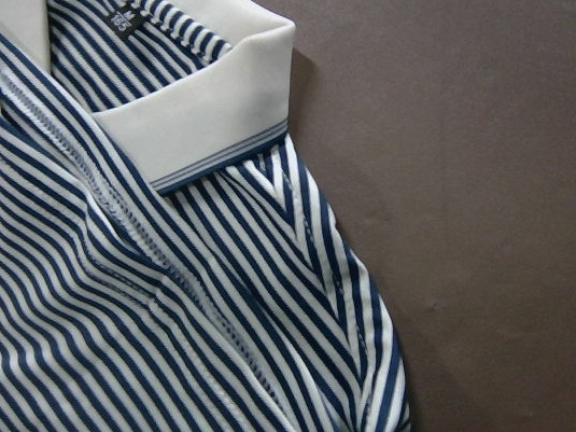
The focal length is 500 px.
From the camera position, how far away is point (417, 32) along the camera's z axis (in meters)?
0.179

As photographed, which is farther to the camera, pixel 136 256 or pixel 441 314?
pixel 136 256

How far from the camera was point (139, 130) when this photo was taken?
20.0cm

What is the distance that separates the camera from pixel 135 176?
19.7cm

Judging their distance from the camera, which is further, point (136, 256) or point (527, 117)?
point (136, 256)

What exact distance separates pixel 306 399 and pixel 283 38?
0.411ft

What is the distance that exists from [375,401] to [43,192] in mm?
153

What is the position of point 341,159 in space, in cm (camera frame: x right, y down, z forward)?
(2.0, -2.0, 18.1)

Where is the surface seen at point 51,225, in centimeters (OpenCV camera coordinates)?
(-9.8, 0.4, 21.0)

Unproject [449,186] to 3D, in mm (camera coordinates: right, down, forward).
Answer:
(54, -10, 166)

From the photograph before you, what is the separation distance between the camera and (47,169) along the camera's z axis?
20.7 centimetres

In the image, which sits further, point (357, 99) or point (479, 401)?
point (357, 99)

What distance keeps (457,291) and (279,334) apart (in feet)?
0.200

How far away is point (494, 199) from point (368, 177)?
0.043 m

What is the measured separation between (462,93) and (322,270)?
7.8 centimetres

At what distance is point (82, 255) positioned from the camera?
0.198m

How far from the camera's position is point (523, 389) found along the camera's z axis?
14.9cm

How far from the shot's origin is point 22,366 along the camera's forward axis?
200 millimetres

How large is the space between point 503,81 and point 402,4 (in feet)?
0.158

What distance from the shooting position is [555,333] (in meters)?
0.149

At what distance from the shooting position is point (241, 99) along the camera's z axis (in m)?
0.180
